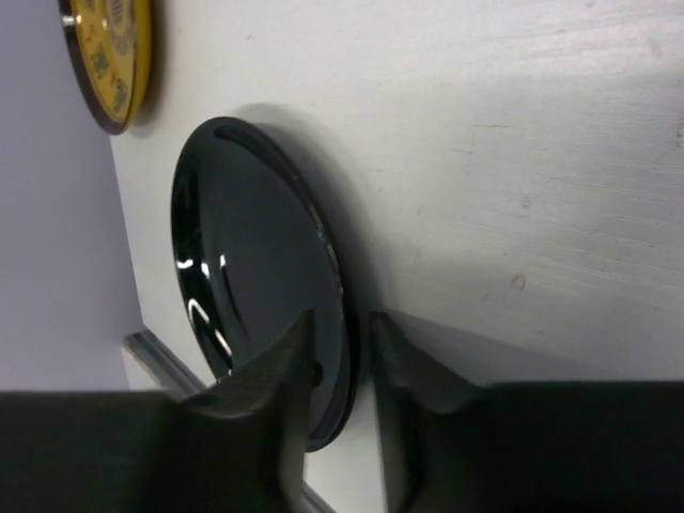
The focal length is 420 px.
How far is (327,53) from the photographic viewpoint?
14.1cm

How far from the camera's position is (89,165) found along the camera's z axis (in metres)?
0.378

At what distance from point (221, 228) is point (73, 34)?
226 mm

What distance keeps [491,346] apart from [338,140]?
0.084 meters

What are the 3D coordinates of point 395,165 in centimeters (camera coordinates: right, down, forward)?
(1.5, -2.9, 13.0)

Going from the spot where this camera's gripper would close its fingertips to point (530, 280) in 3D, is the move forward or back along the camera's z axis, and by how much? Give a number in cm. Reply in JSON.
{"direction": "back", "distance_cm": 4.2}

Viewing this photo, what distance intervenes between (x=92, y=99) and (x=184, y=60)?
13.5 cm

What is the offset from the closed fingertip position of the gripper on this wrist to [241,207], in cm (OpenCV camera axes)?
(-4.6, -4.7, 4.0)

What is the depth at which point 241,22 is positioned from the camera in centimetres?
17.4

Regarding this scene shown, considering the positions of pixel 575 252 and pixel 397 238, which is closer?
pixel 575 252

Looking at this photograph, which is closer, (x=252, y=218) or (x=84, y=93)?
(x=252, y=218)

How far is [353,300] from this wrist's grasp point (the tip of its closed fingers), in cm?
1.1

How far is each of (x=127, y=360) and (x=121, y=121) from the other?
0.257 meters

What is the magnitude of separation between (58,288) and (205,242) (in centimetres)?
25.5

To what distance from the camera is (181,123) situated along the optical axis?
9.37 inches

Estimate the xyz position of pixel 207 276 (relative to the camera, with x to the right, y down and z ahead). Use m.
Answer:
(-0.076, 0.009, 0.229)

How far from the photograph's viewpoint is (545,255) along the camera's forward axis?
0.334 ft

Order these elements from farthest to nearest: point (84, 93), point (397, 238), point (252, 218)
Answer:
point (84, 93) > point (252, 218) > point (397, 238)

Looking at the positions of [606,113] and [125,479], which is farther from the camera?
[606,113]

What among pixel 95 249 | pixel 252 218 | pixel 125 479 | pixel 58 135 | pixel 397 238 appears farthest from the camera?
pixel 95 249

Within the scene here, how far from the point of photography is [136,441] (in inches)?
1.27

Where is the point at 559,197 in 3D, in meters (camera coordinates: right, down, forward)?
(0.049, -0.014, 0.097)

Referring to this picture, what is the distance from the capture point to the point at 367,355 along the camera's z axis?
159 mm

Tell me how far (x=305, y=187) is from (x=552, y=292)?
82mm

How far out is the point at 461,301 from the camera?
0.123m

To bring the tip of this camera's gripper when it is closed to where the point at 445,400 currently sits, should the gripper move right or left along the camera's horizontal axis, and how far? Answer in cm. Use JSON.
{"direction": "right", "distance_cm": 1.9}

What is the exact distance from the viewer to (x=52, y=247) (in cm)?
37.5
